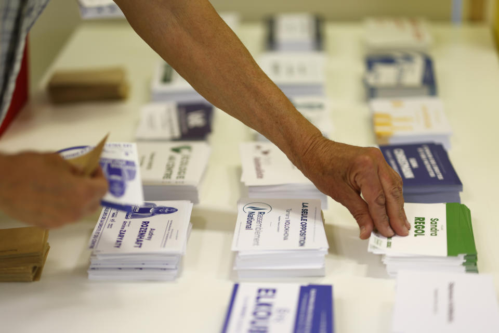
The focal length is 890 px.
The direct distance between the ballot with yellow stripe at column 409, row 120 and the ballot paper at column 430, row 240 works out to 319 millimetres.
